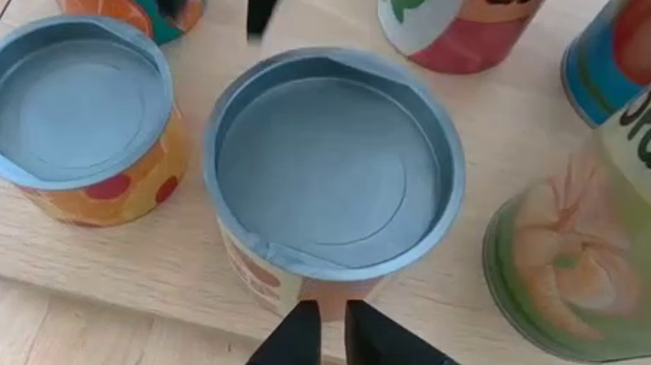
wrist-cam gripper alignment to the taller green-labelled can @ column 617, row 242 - right: 6.4 cm, then up: 2.0 cm
